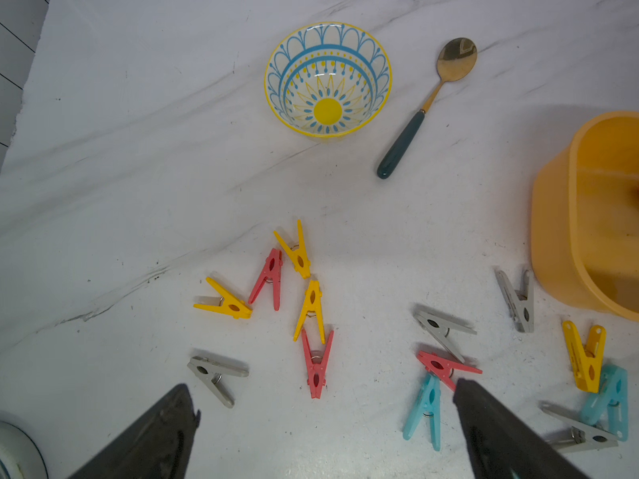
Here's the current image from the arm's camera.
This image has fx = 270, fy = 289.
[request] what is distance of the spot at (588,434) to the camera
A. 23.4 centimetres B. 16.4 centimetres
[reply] A
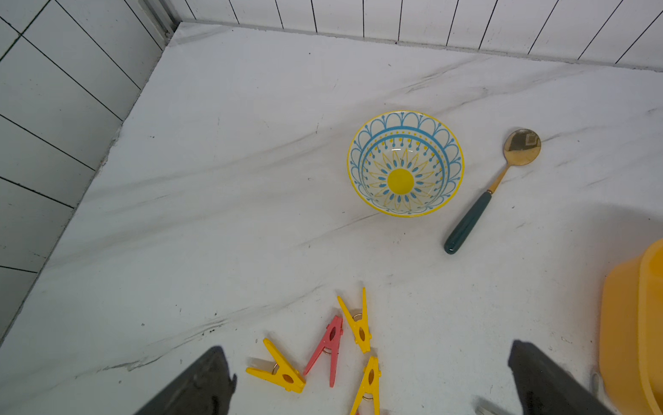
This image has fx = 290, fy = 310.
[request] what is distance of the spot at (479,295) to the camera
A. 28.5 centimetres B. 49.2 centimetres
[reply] A
